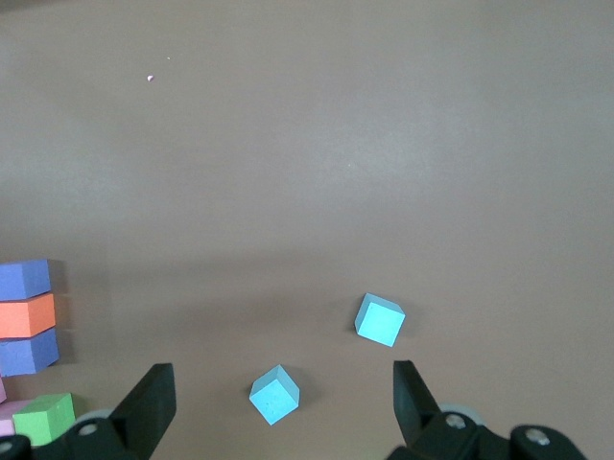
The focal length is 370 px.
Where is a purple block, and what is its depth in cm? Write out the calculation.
Position in the image: (35, 354)
Edges: (24, 339), (33, 373)
Size in pixels = √((33 - 24)² + (373 - 339)²) = 35 px
Real size ≈ 6.0 cm
Distance = focal length × real size / size in pixels = 370 × 6.0 / 35 = 63.4 cm
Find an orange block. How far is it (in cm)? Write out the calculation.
Position in the image: (24, 318)
Edges: (23, 300), (30, 336)
Size in pixels = √((30 - 23)² + (336 - 300)²) = 37 px
Real size ≈ 6.1 cm
Distance = focal length × real size / size in pixels = 370 × 6.1 / 37 = 61.0 cm
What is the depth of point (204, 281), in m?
0.66
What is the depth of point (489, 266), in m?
0.64
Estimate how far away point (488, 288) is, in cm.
64.5
